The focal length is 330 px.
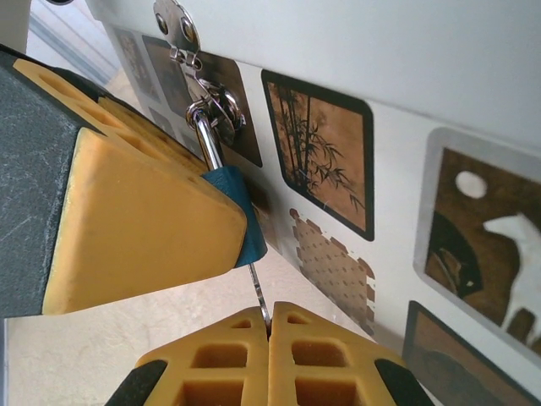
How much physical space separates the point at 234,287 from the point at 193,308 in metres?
0.033

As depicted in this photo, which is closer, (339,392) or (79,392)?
(339,392)

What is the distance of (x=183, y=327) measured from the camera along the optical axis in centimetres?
20.6

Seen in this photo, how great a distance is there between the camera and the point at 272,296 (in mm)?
182

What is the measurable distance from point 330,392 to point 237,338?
23 millimetres

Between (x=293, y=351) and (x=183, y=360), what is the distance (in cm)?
2.3

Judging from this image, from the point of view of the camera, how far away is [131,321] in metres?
0.235

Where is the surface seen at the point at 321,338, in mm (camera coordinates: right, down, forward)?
(11, 30, 73)

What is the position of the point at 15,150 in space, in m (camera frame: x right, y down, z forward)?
(-0.046, -0.009, 0.058)

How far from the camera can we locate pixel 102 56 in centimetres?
58.4

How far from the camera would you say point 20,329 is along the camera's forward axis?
31.1 cm

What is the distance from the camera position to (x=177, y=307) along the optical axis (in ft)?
0.714

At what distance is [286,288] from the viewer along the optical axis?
0.590 feet

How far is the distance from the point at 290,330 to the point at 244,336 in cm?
1.1

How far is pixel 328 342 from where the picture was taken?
0.237 feet

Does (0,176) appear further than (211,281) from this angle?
No

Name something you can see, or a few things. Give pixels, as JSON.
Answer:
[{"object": "pale animal", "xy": [500, 229]}]

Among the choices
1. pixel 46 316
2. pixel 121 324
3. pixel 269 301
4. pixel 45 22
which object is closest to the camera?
pixel 269 301
